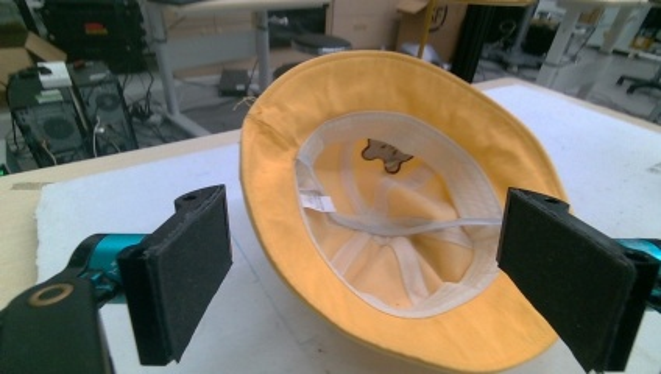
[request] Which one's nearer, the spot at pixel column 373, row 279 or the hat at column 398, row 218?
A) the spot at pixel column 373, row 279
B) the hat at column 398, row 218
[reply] A
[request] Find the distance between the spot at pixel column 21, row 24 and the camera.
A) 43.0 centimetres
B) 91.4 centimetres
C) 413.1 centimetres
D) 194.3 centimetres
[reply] D
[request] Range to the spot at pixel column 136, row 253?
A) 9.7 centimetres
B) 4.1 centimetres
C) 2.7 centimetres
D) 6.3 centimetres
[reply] D
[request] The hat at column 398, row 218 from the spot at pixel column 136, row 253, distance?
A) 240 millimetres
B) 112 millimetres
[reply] A
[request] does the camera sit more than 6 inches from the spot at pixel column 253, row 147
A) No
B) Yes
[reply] B
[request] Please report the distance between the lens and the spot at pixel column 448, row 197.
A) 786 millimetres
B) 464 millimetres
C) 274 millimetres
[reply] C
